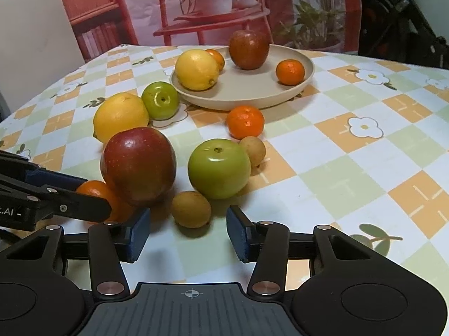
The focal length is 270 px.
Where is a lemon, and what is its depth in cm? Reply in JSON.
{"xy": [196, 65], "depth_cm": 32.0}
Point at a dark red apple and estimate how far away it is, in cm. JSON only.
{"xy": [139, 158], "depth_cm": 17.6}
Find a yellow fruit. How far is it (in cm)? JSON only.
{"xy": [123, 111], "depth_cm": 26.0}
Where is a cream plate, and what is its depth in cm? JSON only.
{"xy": [254, 87], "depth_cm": 32.9}
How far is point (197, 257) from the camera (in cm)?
16.9
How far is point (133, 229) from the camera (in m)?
0.105
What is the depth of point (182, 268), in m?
0.164
